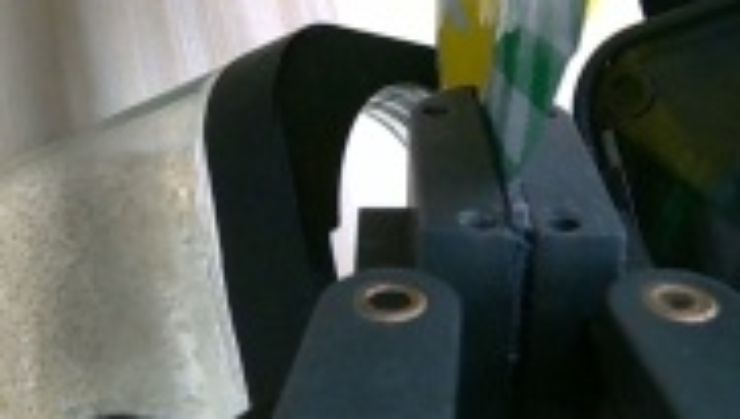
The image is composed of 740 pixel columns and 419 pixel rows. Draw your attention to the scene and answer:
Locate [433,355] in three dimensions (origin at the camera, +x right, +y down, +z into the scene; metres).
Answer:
(0.005, 0.011, 0.067)

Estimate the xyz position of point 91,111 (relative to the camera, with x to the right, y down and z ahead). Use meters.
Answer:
(-0.061, -0.022, 0.197)

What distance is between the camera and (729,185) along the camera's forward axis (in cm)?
16.8

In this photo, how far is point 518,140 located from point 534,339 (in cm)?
2.1

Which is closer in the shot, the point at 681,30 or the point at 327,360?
the point at 327,360

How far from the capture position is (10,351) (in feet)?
0.504

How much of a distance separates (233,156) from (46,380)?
5.8 centimetres

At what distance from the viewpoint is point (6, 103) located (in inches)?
7.08

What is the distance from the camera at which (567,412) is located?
0.274ft

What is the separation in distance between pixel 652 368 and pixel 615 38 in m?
0.126

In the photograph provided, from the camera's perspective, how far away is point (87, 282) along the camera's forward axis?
0.143 m

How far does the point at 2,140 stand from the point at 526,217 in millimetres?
130

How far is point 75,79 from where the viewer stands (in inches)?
7.69

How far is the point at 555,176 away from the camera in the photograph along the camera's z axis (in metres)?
0.090

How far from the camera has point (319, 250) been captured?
0.386 feet

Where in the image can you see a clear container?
(95, 246)

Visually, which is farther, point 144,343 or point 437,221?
point 144,343
